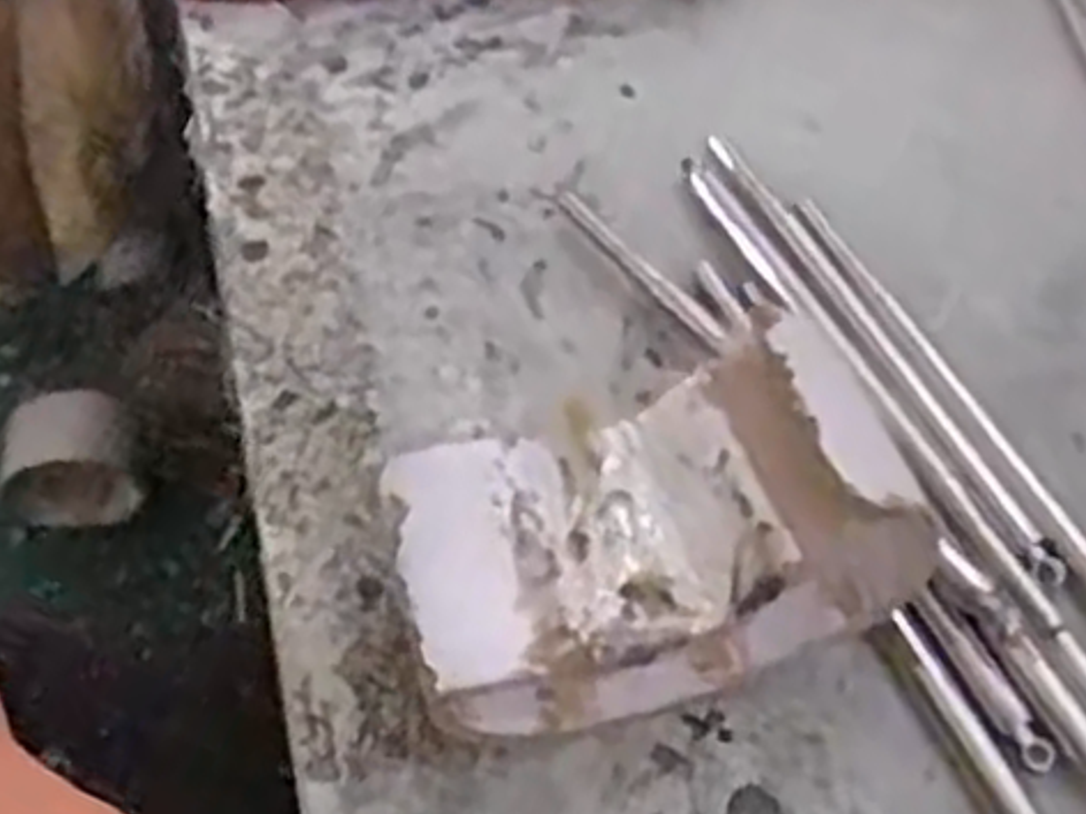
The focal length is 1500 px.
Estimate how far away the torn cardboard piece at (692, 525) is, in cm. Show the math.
Edge pixels: (414, 654), (902, 457)
Real span ≈ 10.2 cm
Apparent span = sqrt((902 - 414)^2 + (654 - 457)^2) = 526 px
Depth = focal length * real span / apparent span = 1500 * 10.2 / 526 = 29.1 cm
